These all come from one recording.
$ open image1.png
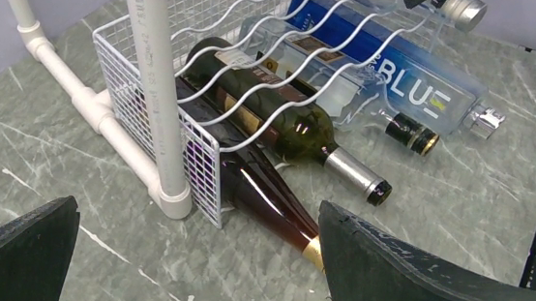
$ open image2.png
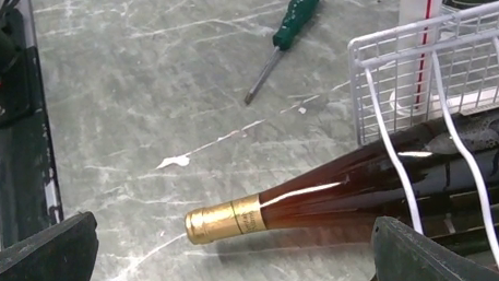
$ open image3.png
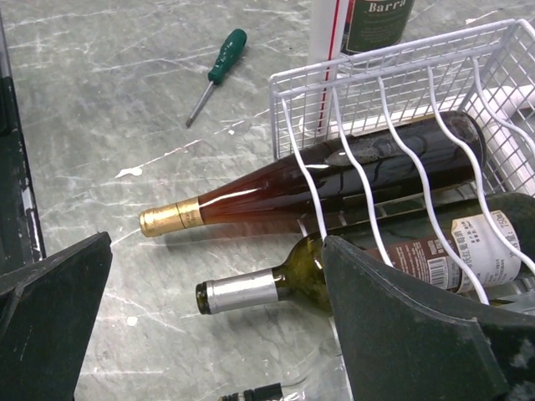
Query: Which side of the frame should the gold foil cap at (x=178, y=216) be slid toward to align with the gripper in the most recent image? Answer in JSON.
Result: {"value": "right"}
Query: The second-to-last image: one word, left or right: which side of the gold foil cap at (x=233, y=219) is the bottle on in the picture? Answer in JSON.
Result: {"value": "right"}
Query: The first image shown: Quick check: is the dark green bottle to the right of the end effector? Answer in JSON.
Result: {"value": true}
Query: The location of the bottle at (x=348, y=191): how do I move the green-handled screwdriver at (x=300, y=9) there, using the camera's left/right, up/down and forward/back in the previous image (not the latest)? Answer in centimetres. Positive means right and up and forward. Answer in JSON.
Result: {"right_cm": 1.8, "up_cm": -18.4, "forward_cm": -15.4}
